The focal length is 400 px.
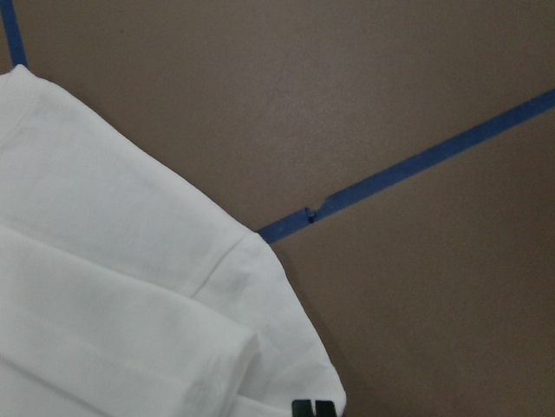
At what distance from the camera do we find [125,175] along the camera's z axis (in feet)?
0.748

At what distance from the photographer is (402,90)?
0.237 m

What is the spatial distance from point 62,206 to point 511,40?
282 millimetres

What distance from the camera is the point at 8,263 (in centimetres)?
21.2

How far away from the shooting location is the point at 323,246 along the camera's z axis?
0.664ft

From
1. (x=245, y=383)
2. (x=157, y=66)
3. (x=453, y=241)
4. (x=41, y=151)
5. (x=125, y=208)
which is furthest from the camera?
(x=157, y=66)

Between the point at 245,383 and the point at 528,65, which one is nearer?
the point at 245,383

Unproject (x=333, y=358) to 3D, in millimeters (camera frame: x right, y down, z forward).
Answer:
(25, 68, 180)

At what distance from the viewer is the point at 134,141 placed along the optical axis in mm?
242

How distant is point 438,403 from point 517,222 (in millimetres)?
95

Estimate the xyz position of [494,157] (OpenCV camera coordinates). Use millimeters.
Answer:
(115, -26, 213)

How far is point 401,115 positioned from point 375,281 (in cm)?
9.9

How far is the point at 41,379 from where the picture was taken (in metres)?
0.186

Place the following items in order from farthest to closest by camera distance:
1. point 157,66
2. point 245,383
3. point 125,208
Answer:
point 157,66 > point 125,208 > point 245,383

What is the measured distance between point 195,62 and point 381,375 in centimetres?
21.4

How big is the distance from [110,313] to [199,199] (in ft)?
0.234

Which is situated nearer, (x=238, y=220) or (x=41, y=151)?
(x=238, y=220)

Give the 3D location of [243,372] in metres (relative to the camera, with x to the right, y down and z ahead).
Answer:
(-0.016, 0.073, 0.177)

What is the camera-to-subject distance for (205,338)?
183 mm

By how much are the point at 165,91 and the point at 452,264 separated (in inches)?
7.72

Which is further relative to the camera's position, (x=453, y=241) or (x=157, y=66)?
(x=157, y=66)

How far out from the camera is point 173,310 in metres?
0.191

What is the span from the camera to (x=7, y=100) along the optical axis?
26.5cm
